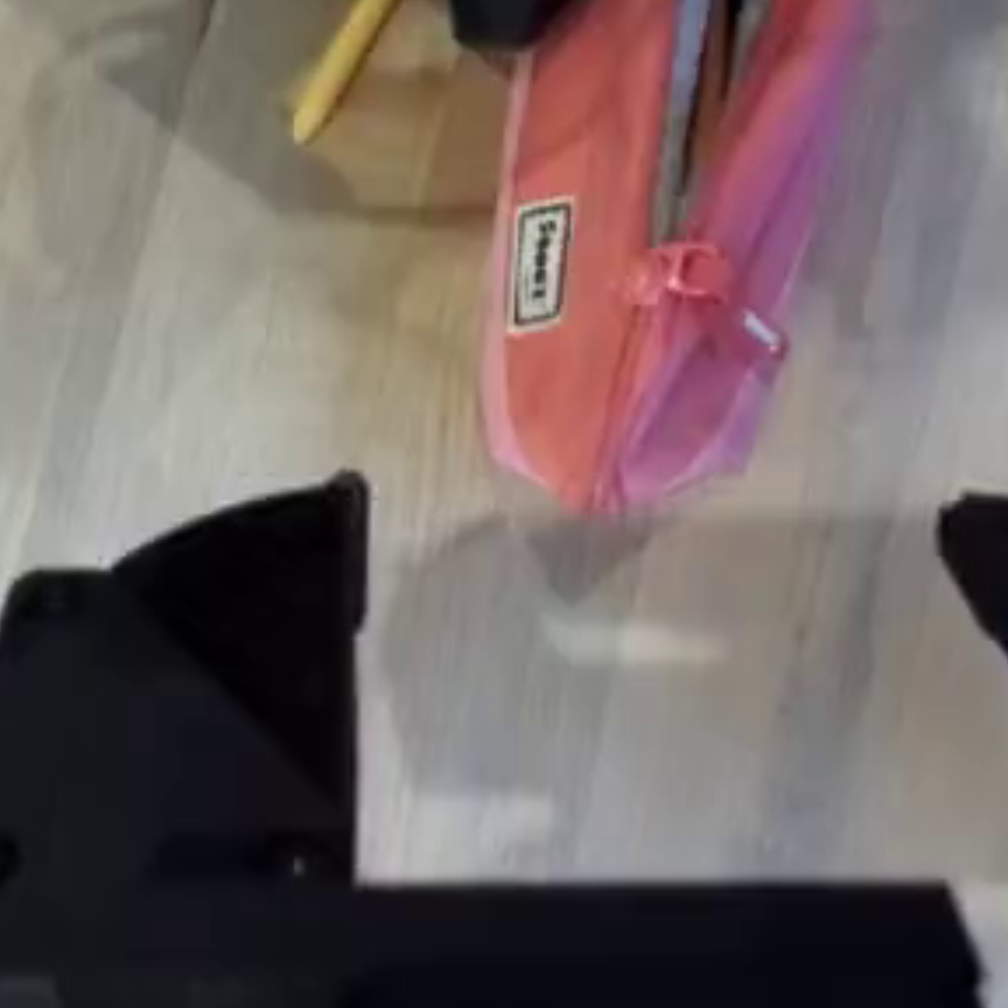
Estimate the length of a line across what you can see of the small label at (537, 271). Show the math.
Physical span ~ 3.3 cm
Edge pixels: (533, 329), (544, 203)
Span in the image = sqrt((544 - 533)**2 + (329 - 203)**2) = 126 px
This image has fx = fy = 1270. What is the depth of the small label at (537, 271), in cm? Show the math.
Depth = focal length * physical span / span in the image = 1270 * 3.3 / 126 = 33.3 cm
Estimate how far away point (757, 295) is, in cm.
33.3
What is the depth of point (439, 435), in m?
0.40
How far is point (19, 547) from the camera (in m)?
0.43
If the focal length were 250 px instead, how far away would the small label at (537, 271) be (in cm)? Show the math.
Depth = focal length * physical span / span in the image = 250 * 3.3 / 126 = 6.5 cm
